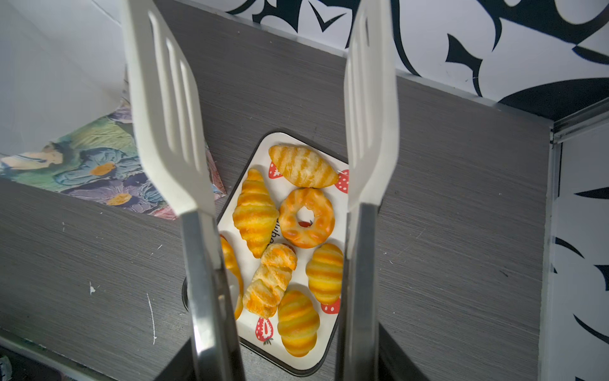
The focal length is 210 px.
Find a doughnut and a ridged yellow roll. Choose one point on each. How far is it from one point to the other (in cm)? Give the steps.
Doughnut: at (305, 237), depth ≈ 38.4 cm
Ridged yellow roll: at (257, 213), depth ≈ 36.4 cm
Offset across the image ≈ 9.4 cm
Depth offset = 38.4 - 36.4 = 2.0 cm
Straight-line distance = √(offset across the image² + depth offset²) = √(9.4² + 2.0²) = 9.6 cm
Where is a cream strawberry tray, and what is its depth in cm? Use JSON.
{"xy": [257, 330], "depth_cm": 36.8}
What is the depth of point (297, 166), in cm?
39.1
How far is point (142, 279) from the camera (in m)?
0.39
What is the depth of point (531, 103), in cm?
48.2
